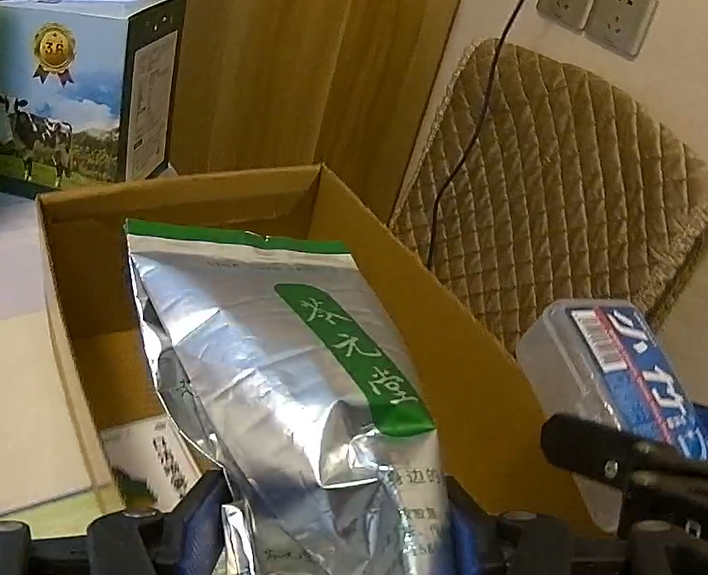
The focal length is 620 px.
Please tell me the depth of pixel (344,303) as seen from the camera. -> Seen from the camera, pixel (344,303) lies at a depth of 16.3 cm.
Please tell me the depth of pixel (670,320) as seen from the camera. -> Seen from the camera, pixel (670,320) lies at a depth of 70.5 cm.
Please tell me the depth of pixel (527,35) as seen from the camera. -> Seen from the camera, pixel (527,35) lies at a depth of 79.3 cm.
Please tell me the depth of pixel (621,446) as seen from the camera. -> Seen from the camera, pixel (621,446) lies at a depth of 17.2 cm.
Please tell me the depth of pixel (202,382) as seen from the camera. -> Seen from the camera, pixel (202,382) lies at a depth of 13.7 cm.
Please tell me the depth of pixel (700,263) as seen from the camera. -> Seen from the camera, pixel (700,263) lies at a depth of 66.0 cm.
